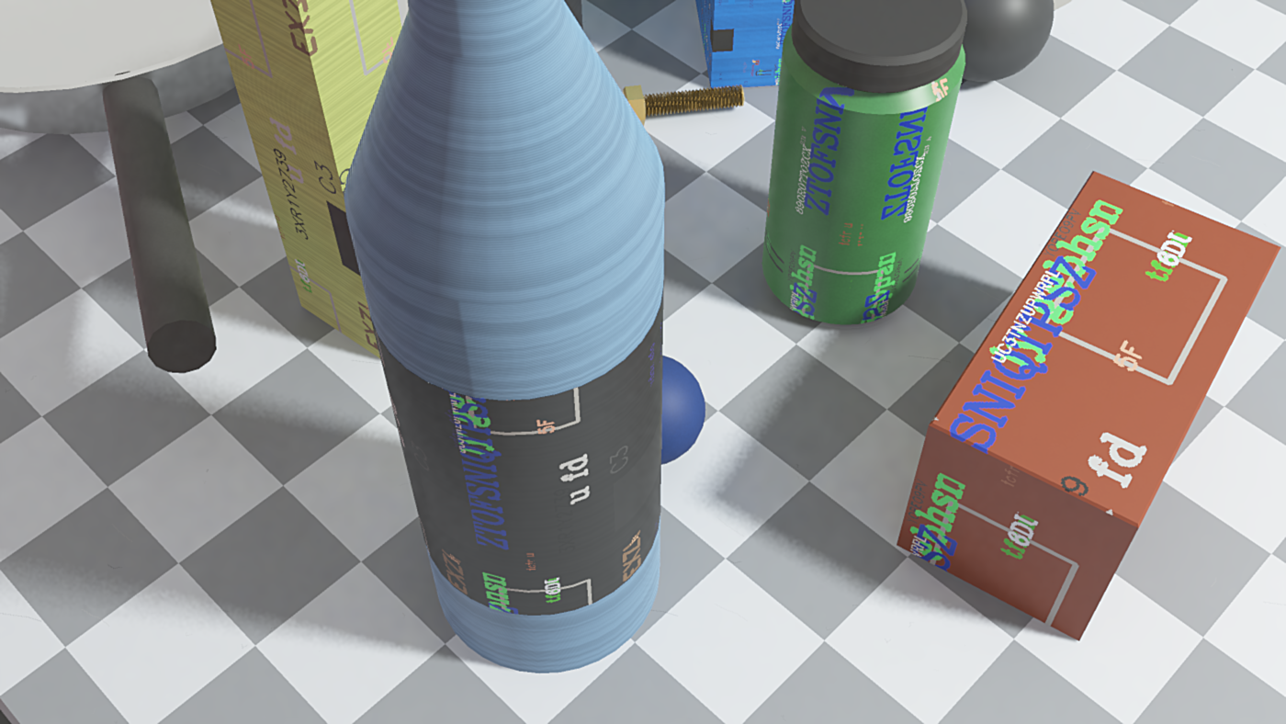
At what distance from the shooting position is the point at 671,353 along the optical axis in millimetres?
543

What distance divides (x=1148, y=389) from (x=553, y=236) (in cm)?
22.2

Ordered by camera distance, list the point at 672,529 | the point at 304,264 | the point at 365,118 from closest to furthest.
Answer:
the point at 365,118 < the point at 672,529 < the point at 304,264

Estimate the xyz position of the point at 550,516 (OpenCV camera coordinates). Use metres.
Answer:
(-0.025, 0.042, 0.387)

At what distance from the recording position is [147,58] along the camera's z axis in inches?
25.31

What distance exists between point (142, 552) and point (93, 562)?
0.017 m

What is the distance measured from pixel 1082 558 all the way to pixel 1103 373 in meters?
0.058

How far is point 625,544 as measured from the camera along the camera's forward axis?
0.419 meters

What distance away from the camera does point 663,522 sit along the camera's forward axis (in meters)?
0.497

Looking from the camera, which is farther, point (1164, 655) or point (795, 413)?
point (795, 413)

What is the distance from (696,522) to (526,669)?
0.263ft

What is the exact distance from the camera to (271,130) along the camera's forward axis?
0.473 m

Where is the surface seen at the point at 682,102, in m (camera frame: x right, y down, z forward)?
(0.017, -0.112, 0.615)

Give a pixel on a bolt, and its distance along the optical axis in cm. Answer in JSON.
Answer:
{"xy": [682, 100], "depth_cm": 61.6}

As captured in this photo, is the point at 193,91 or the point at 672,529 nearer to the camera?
the point at 672,529

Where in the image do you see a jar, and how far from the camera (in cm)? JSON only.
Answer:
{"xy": [859, 152], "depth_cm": 47.3}

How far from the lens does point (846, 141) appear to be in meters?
0.471

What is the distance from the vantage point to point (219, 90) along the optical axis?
628 millimetres

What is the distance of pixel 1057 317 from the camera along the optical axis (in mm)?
459
